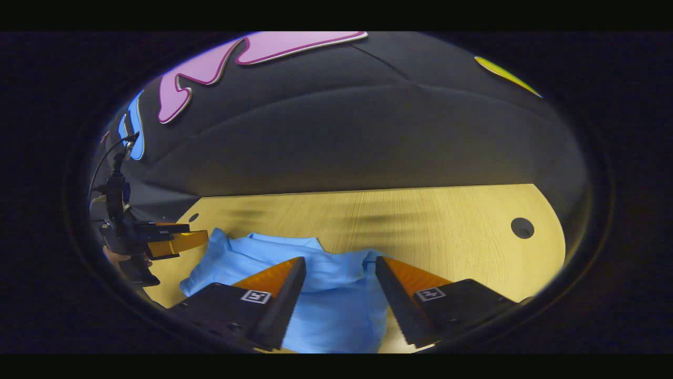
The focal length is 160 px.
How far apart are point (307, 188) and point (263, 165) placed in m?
0.12

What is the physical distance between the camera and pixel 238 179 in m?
0.35

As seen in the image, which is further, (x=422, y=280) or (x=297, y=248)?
(x=297, y=248)

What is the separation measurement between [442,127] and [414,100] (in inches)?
2.48

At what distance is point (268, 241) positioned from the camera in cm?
27.2

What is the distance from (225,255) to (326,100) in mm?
354

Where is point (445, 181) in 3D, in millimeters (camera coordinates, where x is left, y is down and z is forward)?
(-233, -50, 277)

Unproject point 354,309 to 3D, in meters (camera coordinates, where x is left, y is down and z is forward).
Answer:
(-0.022, 0.150, 0.149)

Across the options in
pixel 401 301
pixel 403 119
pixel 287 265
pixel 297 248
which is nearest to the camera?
pixel 401 301

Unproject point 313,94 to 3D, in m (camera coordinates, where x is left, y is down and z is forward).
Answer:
(0.028, -0.149, 0.147)

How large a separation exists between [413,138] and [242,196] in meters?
0.49

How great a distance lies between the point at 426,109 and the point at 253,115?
0.24 meters

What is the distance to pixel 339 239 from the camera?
0.821 ft

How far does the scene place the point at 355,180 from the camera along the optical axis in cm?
31.8

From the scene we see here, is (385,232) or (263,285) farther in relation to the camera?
(385,232)

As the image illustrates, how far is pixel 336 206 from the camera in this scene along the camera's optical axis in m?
0.32

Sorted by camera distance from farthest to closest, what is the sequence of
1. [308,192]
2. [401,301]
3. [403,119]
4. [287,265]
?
[308,192], [403,119], [287,265], [401,301]

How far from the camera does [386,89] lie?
5.09 inches

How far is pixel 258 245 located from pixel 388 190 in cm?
28.8

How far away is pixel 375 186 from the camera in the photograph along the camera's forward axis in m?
0.33

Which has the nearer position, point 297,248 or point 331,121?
point 331,121

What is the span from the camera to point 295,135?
0.21 meters

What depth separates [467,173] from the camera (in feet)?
0.78
